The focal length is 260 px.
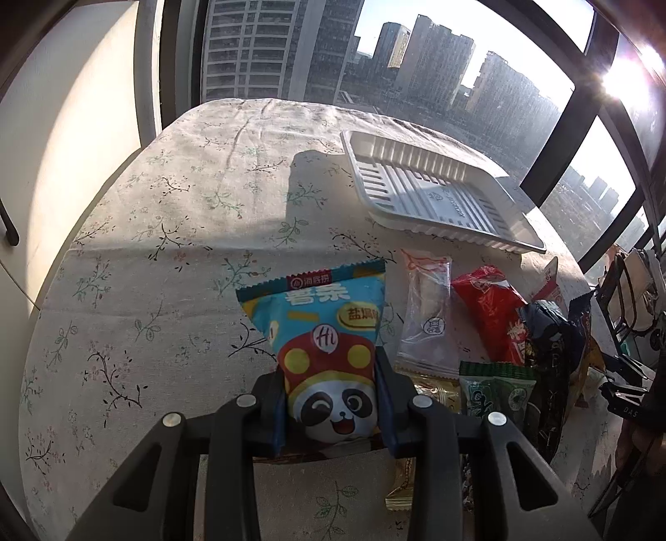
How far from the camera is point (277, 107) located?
34.6cm

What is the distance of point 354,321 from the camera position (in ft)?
0.279

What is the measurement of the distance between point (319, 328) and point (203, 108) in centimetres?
45.0

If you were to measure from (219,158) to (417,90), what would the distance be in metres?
0.508

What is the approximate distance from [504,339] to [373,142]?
25.5 centimetres

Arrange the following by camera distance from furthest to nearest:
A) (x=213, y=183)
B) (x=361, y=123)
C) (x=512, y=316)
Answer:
1. (x=361, y=123)
2. (x=213, y=183)
3. (x=512, y=316)

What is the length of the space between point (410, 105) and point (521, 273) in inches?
19.51

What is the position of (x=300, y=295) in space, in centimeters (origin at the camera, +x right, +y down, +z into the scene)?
(-1.2, 0.3, 9.1)

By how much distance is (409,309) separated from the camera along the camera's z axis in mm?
154

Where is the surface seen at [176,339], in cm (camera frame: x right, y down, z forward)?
(-8.2, 2.7, 11.4)

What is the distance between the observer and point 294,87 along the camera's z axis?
0.430m

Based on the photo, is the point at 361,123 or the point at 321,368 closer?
the point at 321,368

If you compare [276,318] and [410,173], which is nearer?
[276,318]

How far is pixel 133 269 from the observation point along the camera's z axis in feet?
0.426

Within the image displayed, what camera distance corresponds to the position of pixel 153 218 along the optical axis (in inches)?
6.21

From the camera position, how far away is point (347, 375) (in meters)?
0.077

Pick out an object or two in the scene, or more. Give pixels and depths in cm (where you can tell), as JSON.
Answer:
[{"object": "clear wrapper", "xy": [429, 312]}, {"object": "blue panda snack bag", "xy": [325, 333], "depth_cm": 8.3}, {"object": "round table", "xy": [167, 208], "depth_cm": 16.5}, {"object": "white ribbed tray", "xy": [433, 192], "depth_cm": 26.2}, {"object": "green packet", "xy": [495, 391], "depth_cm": 11.3}, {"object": "red packet", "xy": [495, 316], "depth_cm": 13.9}]

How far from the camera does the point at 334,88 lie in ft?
1.447
